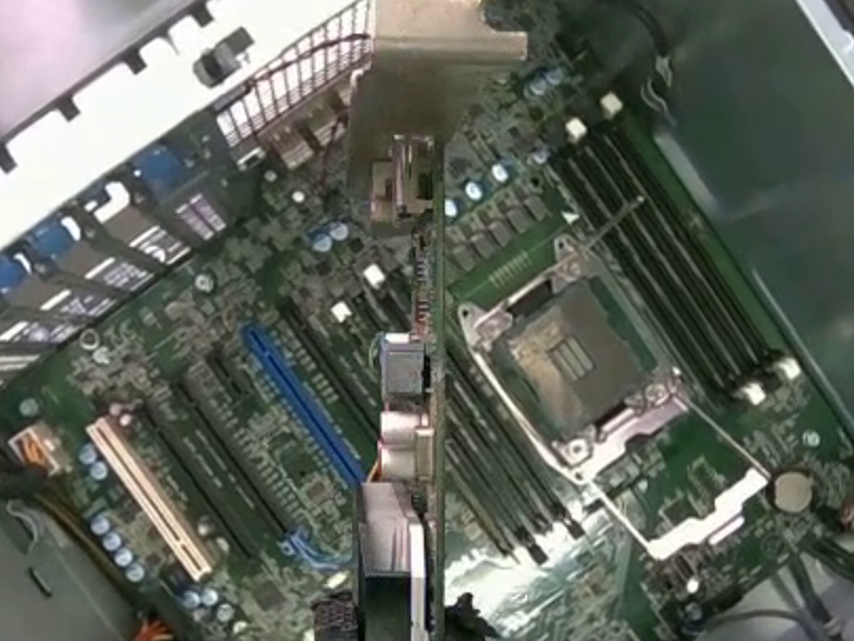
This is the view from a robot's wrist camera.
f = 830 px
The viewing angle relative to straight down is 8°.
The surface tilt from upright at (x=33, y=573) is 3°.
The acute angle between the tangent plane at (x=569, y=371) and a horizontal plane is 0°.
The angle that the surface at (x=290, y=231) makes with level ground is 3°.
